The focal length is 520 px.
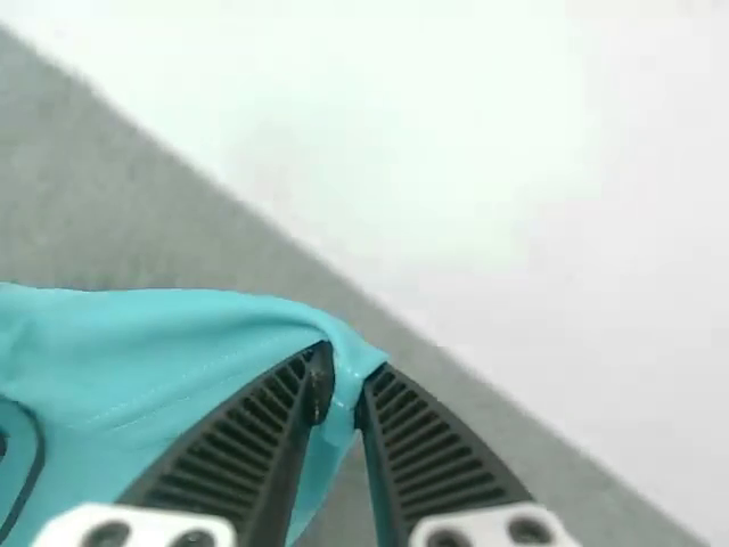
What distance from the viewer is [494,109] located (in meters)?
0.36

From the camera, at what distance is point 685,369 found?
1.366 feet

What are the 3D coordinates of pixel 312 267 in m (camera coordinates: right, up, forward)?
(-0.046, 0.001, 0.500)

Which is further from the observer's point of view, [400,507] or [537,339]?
[537,339]

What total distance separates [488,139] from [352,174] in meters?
0.11

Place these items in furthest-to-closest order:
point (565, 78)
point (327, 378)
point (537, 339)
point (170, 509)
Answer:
point (537, 339), point (565, 78), point (327, 378), point (170, 509)

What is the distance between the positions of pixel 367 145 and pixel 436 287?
0.15 meters

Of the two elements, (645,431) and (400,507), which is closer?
(400,507)

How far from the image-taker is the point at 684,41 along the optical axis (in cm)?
30.7

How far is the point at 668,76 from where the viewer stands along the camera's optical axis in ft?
1.04

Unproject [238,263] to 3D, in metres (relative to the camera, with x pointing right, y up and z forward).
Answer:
(-0.111, 0.004, 0.472)

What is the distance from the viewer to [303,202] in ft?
1.55

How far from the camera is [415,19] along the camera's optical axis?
33.9cm

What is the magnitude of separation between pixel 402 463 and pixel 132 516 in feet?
0.14

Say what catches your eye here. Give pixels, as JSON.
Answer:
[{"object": "teal shirt", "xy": [148, 352]}]

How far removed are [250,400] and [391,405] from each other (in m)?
0.03

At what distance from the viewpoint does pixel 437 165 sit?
1.311 feet

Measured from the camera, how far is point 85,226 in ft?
1.43
